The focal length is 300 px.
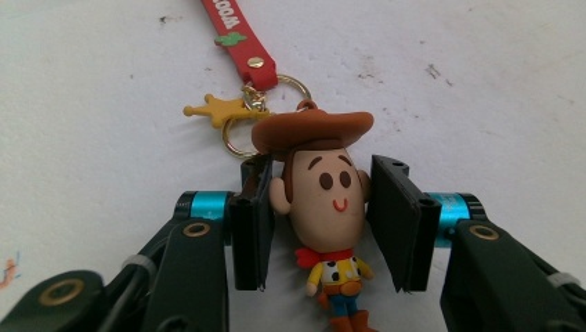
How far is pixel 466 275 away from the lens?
0.199 ft

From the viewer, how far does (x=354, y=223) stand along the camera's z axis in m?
0.08

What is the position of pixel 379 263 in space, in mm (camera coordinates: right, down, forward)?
(27, 31, 96)

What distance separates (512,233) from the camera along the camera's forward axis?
0.346 feet

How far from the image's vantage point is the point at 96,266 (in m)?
0.10

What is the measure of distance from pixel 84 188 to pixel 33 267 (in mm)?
30

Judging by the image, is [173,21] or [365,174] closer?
[365,174]

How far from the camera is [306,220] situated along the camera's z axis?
0.254 ft

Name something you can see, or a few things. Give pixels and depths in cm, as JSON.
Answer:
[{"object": "small cowboy figure keychain", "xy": [325, 201], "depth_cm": 7.8}, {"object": "gold star charm", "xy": [217, 108], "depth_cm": 12.3}]

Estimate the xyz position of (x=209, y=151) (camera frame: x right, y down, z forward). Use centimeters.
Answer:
(-3.4, -0.6, 12.3)

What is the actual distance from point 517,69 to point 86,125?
0.660 feet

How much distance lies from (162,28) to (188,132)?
7.3cm

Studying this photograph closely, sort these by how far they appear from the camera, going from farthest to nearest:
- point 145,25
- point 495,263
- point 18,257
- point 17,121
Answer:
point 145,25 → point 17,121 → point 18,257 → point 495,263

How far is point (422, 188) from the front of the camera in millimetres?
114

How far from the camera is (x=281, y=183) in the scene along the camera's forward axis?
3.24 inches

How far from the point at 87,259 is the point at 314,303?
0.259ft

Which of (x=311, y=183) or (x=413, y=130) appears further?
(x=413, y=130)

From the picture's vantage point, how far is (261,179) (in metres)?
0.08
